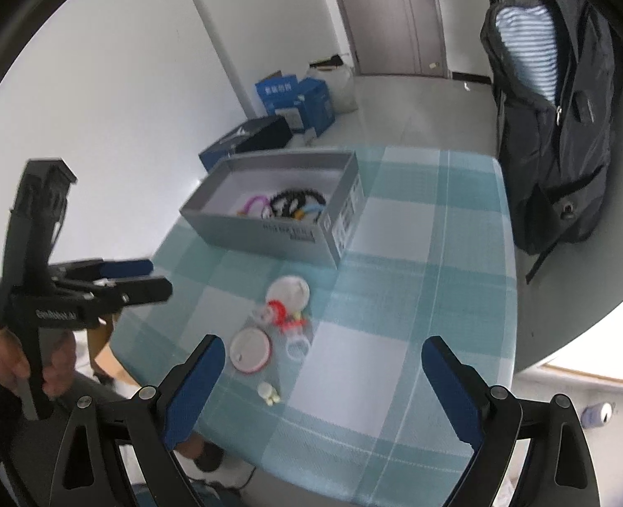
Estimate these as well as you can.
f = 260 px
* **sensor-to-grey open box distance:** 0.22m.
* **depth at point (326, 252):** 0.21m.
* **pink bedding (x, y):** Can't see any pink bedding.
